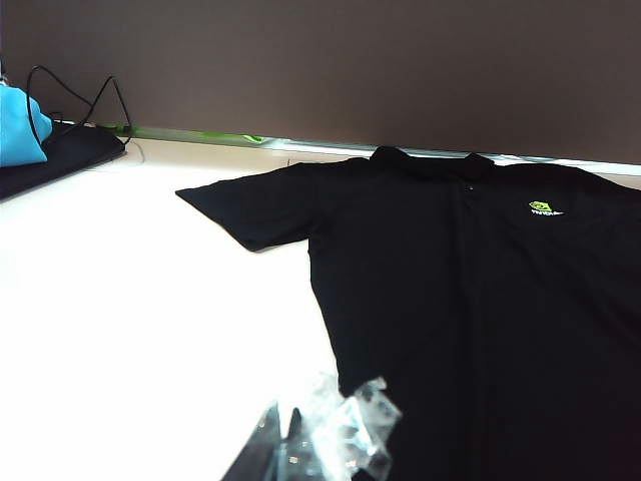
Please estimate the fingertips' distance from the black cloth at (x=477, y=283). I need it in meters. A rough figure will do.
Approx. 0.37 metres

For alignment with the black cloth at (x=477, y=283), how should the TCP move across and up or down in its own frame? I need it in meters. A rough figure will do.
Right: 0.15 metres / down: 0.16 metres

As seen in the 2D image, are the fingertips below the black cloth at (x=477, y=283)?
Yes

